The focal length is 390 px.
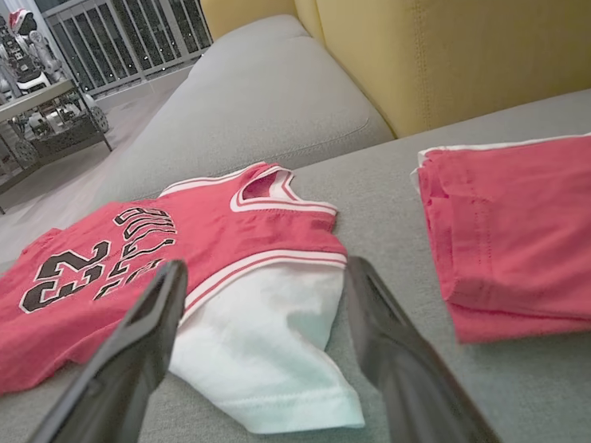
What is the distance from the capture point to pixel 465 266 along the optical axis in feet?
0.714

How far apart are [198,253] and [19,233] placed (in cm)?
163.7

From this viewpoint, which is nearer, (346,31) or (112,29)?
(346,31)

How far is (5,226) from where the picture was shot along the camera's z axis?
168.1 centimetres

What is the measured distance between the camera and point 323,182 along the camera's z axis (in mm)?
394

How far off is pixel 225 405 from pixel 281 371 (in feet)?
0.118

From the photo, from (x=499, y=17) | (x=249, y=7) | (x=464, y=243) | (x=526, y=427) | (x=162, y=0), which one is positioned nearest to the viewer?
(x=526, y=427)

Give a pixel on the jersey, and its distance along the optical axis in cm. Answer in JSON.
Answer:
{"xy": [84, 292], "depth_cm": 32.8}

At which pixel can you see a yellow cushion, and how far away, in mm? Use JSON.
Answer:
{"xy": [466, 14], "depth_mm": 485}

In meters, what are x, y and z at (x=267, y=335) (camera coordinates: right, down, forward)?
(-0.015, 0.060, 0.214)

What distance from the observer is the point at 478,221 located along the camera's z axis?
0.230 metres

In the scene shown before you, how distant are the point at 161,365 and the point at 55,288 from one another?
1.075 ft

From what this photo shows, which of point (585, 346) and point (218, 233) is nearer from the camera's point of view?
point (585, 346)

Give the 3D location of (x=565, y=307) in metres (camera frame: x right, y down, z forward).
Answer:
(0.119, 0.038, 0.187)

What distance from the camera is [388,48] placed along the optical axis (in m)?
0.578

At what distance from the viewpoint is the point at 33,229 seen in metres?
1.559

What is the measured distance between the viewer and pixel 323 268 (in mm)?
267

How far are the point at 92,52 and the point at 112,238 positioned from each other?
346.6 cm

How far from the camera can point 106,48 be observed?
10.306 ft
